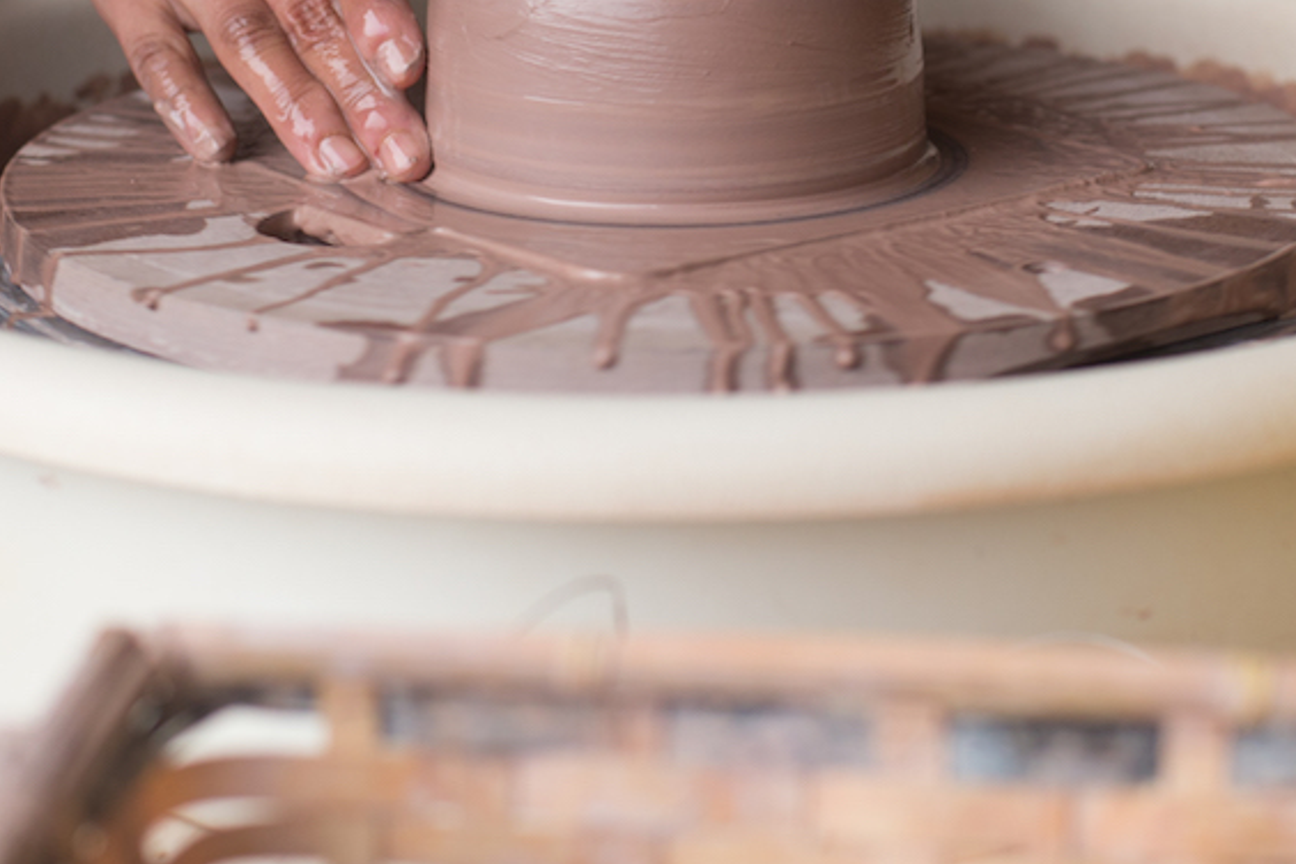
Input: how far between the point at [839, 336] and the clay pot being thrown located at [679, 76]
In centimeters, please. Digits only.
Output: 11.4
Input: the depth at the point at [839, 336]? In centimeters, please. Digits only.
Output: 91.0
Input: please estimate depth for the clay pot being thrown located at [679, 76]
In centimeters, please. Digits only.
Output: 99.8
